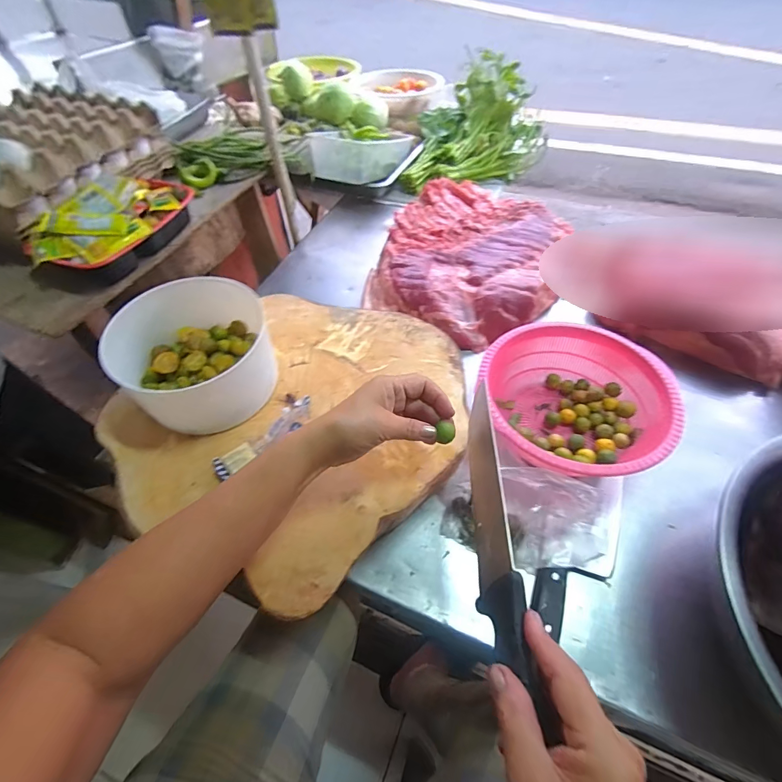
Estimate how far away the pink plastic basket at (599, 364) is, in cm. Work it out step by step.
Opposite edges: (477, 382), (678, 382)
True span parallel to the image plane ≈ 27.1 cm
Span in the image = 678 − 477 = 201 px
Focal length ≈ 390 px
Depth = focal length × true span ÷ span in the image = 390 × 27.1 ÷ 201 = 52.6 cm
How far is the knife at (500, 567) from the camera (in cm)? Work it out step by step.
Opposite edges: (476, 391), (558, 746)
True span parallel to the image plane ≈ 31.0 cm
Span in the image = √((558 − 476)² + (746 − 391)²) = 364 px
Depth = focal length × true span ÷ span in the image = 390 × 31.0 ÷ 364 = 33.2 cm
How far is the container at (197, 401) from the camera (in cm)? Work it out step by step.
Opposite edges: (97, 357), (276, 358)
True span parallel to the image plane ≈ 21.1 cm
Span in the image = √((276 − 97)² + (358 − 357)²) = 179 px
Depth = focal length × true span ÷ span in the image = 390 × 21.1 ÷ 179 = 46.0 cm
